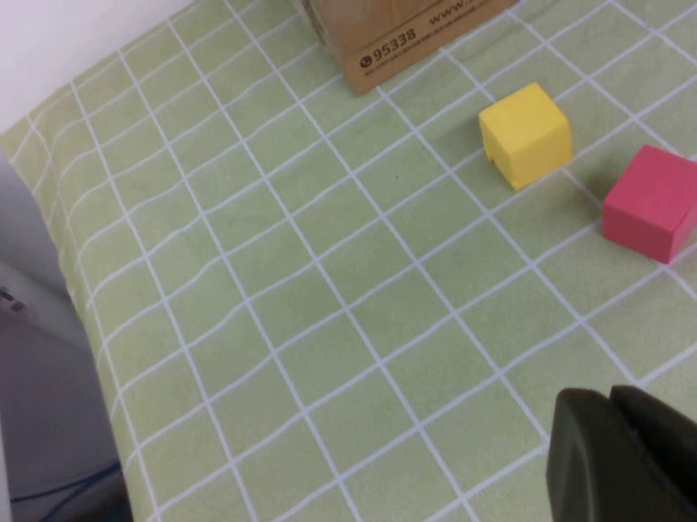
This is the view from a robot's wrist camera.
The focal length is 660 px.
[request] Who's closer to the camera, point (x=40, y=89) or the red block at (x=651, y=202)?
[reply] The red block at (x=651, y=202) is nearer.
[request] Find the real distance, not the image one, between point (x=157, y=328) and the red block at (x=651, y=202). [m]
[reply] I'd say 0.281 metres.
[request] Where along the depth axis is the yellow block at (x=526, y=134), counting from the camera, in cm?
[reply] It's about 34.2 centimetres away.
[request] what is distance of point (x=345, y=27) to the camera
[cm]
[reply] It's 38.6 centimetres away.
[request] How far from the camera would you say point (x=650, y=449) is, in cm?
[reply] It's about 9.0 centimetres away.
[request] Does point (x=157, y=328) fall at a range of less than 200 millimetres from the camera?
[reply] No.
